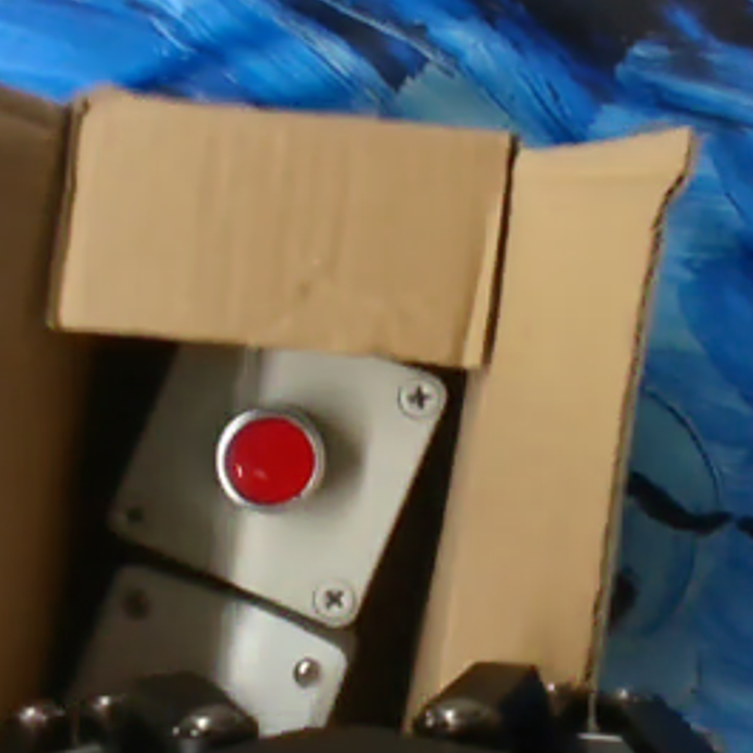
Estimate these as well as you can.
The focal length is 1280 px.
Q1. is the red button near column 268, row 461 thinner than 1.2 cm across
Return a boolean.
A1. false

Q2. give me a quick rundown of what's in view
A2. An open cardboard box holds two light grey pieces with screws at their corners, and the upper one has a round red button in a silver ring. The box sits against a blue, painterly swirled background. Dark gripper parts show along the bottom edge.

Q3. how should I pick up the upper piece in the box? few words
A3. Grip its sides, avoid pressing the top

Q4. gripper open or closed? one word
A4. Open

